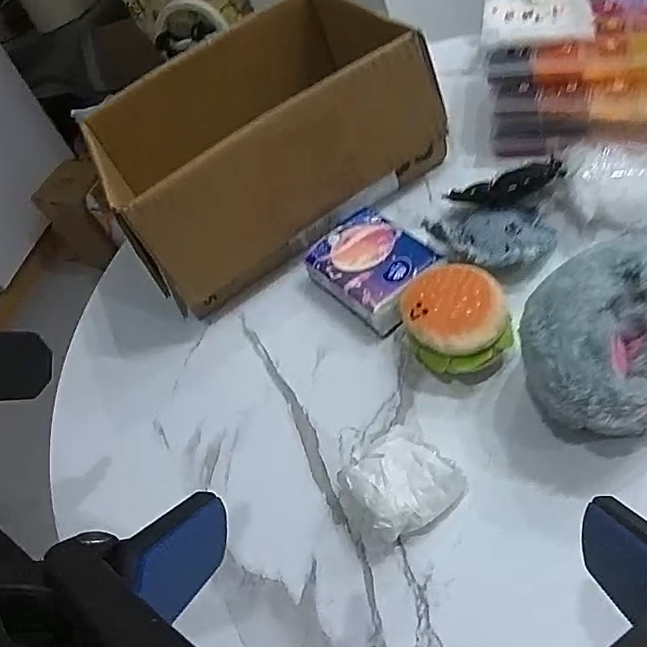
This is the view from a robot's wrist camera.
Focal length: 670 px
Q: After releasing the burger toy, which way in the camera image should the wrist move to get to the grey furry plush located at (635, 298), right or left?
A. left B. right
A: B
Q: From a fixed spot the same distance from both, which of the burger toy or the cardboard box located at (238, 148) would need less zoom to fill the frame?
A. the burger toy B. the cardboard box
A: B
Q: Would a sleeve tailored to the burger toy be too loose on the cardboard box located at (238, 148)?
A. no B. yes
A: A
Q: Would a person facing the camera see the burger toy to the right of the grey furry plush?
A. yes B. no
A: A
